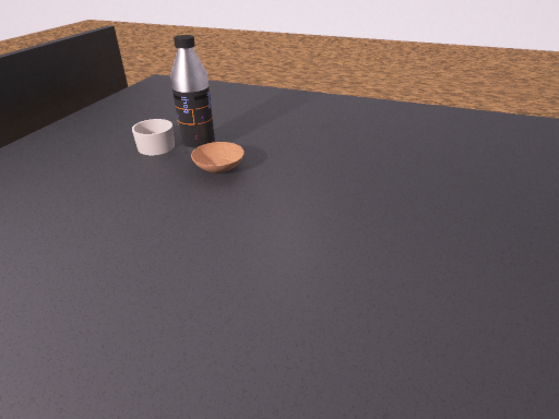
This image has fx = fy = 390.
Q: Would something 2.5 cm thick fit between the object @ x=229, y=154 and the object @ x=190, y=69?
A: no
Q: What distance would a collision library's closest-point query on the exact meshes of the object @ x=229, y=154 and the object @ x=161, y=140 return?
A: roughly 6.8 cm
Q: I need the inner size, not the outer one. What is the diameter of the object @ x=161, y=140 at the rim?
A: roughly 6.1 cm
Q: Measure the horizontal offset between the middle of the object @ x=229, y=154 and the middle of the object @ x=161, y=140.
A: roughly 14.3 cm
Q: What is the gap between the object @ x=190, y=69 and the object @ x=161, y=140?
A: roughly 1.4 cm
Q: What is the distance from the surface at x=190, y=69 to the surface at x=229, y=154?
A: roughly 14.3 cm
